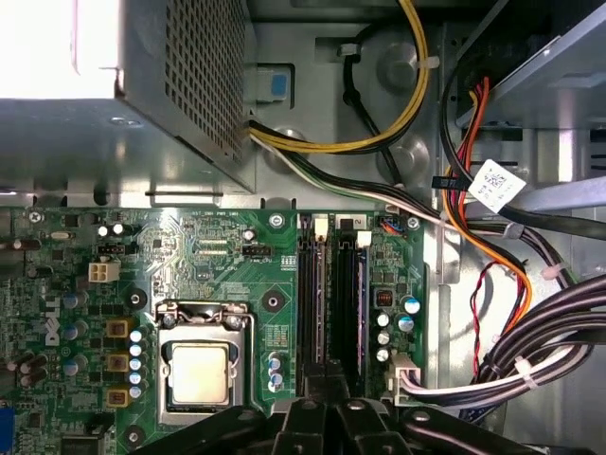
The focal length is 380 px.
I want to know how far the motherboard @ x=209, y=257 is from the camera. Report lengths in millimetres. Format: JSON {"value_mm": 202}
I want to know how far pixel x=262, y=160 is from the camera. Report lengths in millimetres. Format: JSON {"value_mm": 212}
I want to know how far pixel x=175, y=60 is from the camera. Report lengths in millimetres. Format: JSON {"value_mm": 86}
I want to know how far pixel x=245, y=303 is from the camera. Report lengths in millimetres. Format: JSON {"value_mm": 200}
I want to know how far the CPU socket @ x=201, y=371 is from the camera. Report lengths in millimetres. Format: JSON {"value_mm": 196}
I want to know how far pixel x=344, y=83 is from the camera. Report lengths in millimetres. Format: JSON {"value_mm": 211}
